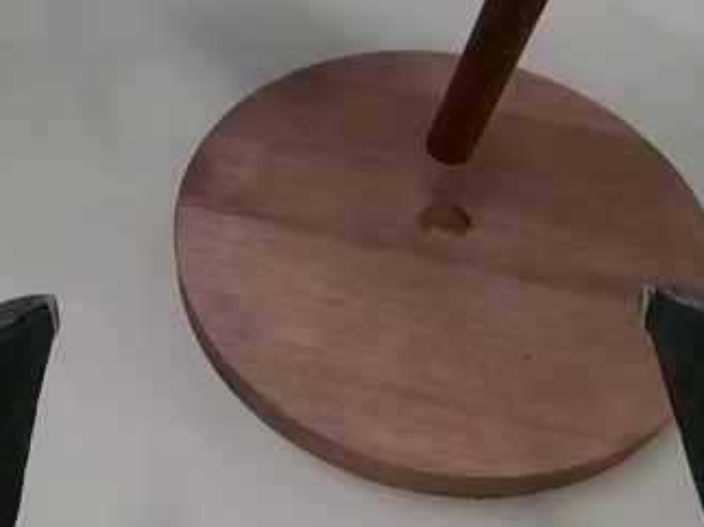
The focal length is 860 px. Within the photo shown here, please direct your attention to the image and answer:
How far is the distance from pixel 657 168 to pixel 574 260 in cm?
4.7

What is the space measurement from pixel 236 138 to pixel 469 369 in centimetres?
9.3

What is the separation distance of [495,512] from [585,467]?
0.87 inches

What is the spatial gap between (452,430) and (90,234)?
0.108 meters

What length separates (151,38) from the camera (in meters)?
0.281

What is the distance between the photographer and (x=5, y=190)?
233 millimetres

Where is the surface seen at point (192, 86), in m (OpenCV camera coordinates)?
(-0.051, -0.057, 0.268)

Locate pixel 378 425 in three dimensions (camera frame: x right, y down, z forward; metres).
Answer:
(0.005, 0.036, 0.193)

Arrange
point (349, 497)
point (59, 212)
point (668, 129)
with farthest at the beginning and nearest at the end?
point (668, 129) → point (59, 212) → point (349, 497)

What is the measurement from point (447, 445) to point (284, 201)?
7.8 centimetres

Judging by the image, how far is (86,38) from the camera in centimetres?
27.8

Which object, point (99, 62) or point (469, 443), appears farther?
point (99, 62)

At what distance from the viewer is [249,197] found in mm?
230

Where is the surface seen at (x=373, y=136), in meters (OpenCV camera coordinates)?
(0.006, -0.037, 0.249)

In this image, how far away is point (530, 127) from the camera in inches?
10.12

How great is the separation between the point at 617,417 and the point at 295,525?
0.252ft

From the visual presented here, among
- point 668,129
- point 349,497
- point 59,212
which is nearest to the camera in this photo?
point 349,497

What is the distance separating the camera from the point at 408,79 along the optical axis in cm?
26.6

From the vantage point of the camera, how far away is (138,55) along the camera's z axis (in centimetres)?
27.5

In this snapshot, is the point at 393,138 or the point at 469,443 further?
the point at 393,138

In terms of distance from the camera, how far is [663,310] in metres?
0.102

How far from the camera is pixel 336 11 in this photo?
0.300 metres
